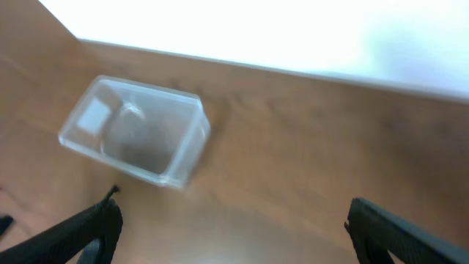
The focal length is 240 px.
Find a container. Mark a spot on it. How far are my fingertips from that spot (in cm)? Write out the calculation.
Where the fingertips would meet: at (231, 218), depth ≈ 9.5 cm
Container: at (137, 125), depth ≈ 63.5 cm
Ahead = object depth − fingertip depth = 63.5 − 9.5 = 54.0 cm
Right of the fingertips ≈ -25.4 cm
Down from the fingertips ≈ -4.8 cm
Total distance = √(ahead² + right² + down²) = √(54.0² + (-25.4)² + (-4.8)²) = 59.9 cm
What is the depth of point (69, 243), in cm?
6.6
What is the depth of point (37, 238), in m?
0.06
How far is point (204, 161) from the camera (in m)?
0.54
